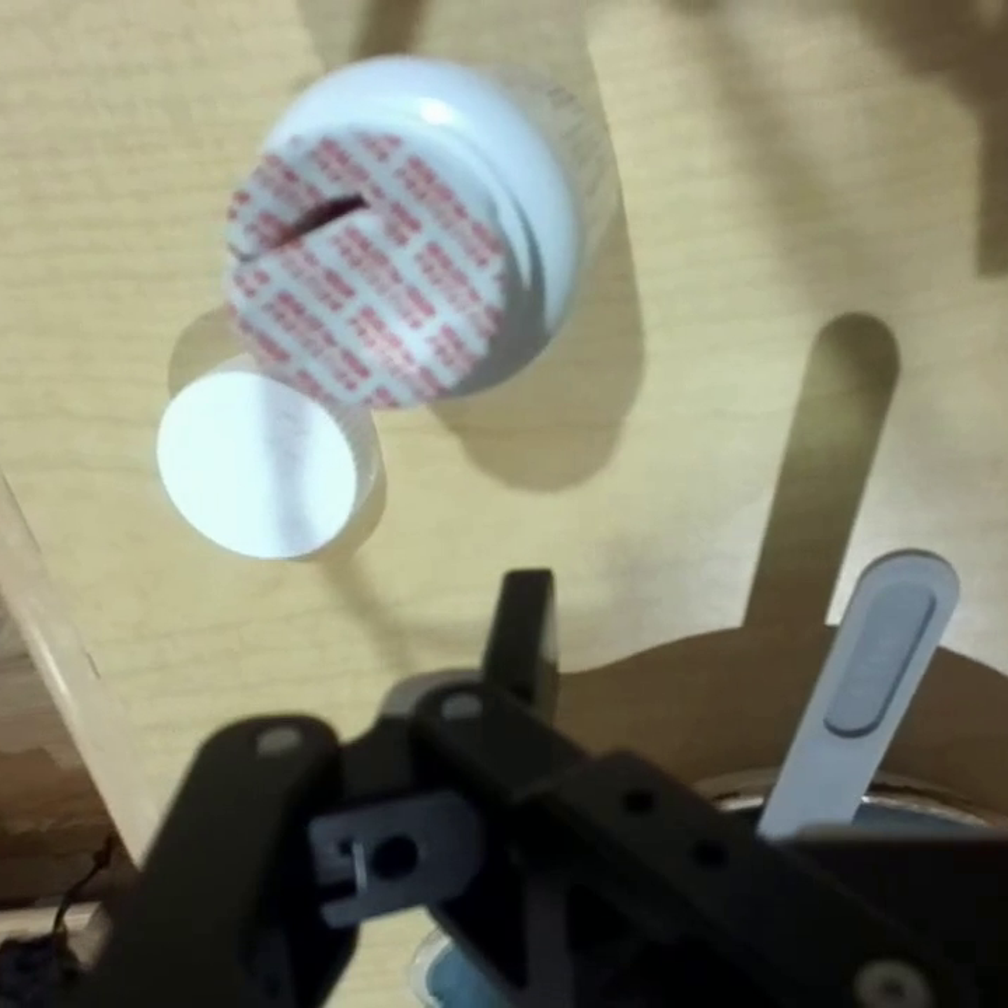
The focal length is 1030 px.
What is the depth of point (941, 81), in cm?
19.8
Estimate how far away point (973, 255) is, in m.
0.210
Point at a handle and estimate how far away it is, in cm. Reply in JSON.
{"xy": [870, 671], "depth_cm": 19.8}
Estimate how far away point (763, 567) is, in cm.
24.2
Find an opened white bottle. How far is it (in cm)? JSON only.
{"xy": [402, 252], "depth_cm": 13.1}
